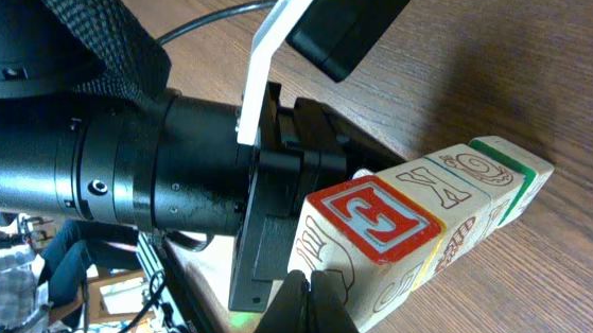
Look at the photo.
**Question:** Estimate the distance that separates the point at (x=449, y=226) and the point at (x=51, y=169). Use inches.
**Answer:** 5.0 in

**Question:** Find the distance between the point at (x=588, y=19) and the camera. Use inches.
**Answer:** 5.4 in

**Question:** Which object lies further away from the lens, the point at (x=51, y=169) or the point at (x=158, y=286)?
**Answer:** the point at (x=158, y=286)

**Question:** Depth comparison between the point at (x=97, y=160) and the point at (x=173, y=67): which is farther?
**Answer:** the point at (x=173, y=67)

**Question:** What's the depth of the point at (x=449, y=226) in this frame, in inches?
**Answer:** 3.8 in

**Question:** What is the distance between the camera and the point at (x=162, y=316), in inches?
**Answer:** 17.3 in

